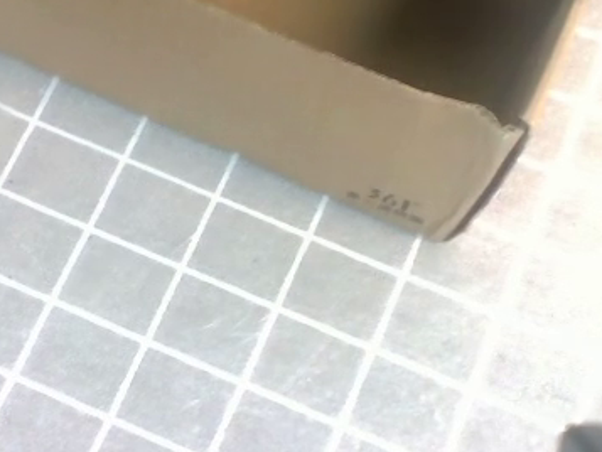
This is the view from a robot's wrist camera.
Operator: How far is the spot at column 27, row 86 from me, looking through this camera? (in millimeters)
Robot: ~498 mm
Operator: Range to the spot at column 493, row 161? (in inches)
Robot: ~15.5 in
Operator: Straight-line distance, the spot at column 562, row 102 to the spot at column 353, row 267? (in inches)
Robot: ~5.4 in
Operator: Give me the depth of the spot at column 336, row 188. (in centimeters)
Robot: ~47.7 cm
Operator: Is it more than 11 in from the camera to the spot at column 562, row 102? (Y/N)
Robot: Y
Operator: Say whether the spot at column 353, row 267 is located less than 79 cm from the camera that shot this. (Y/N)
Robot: Y
